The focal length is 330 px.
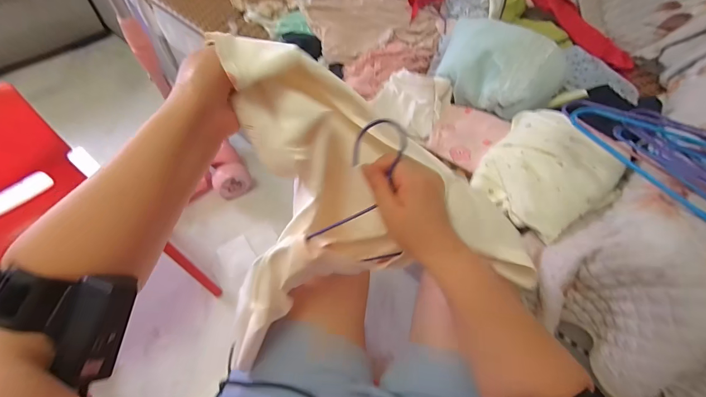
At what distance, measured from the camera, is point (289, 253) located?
33.4cm

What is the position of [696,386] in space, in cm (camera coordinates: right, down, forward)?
(46.0, 25.2, 43.6)

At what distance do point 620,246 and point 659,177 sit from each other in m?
0.121

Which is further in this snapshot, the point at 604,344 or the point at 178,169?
the point at 604,344

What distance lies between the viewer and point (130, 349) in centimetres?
79.7

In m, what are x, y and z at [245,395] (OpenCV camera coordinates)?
(-0.128, 0.234, 0.387)

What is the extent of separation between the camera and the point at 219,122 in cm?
28.0

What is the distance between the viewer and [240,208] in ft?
3.441

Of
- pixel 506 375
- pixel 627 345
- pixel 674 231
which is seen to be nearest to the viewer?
pixel 506 375

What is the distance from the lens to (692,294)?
35.5cm

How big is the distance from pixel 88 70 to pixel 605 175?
2045 millimetres

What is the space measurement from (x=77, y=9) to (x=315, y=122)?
6.119 feet

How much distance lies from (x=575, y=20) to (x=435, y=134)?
1.869ft

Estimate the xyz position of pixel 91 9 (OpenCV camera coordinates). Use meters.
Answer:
(-1.194, -0.865, 1.487)

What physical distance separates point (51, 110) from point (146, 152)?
1806mm

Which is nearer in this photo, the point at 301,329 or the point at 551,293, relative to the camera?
the point at 301,329

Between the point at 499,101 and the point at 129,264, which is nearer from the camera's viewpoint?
the point at 129,264

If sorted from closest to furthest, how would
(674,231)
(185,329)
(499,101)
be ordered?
(674,231), (499,101), (185,329)

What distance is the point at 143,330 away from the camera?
0.822 m

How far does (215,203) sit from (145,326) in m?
0.382

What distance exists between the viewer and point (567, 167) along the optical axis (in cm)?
52.0

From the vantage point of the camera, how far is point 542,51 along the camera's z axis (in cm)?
65.9

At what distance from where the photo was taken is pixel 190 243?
961 mm
